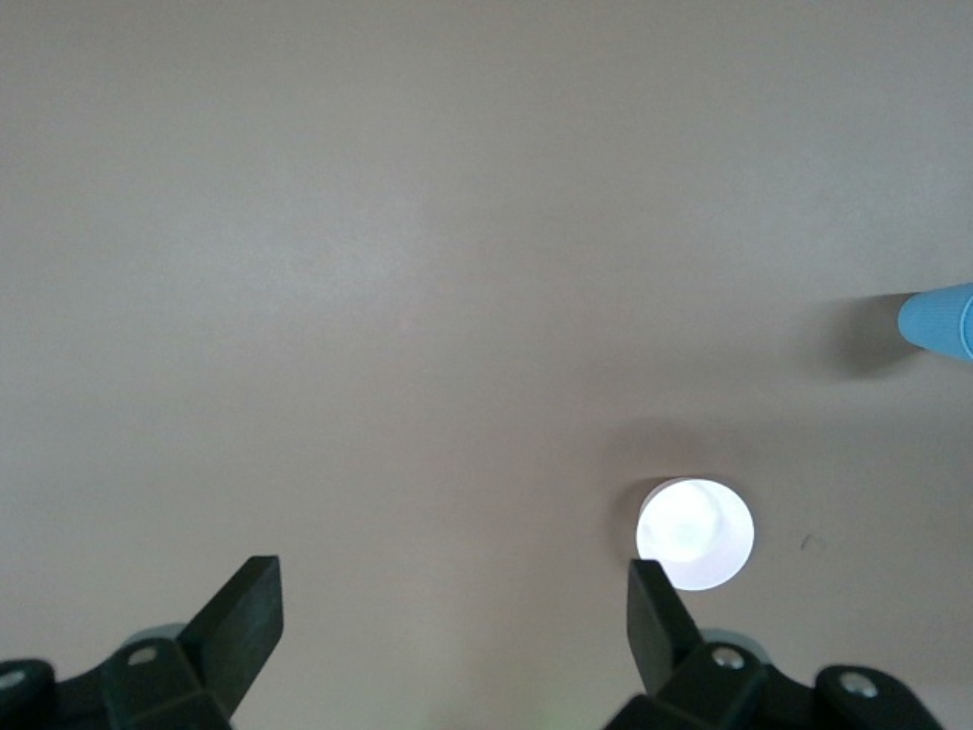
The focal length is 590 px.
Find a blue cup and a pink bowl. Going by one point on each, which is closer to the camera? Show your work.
Blue cup: pixel (943, 324), depth ≈ 52.4 cm
Pink bowl: pixel (695, 534), depth ≈ 63.5 cm
Compare the depths: 52.4 < 63.5
Answer: blue cup
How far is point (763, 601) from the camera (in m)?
0.646
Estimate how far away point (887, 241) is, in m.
0.590
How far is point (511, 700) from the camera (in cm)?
67.5
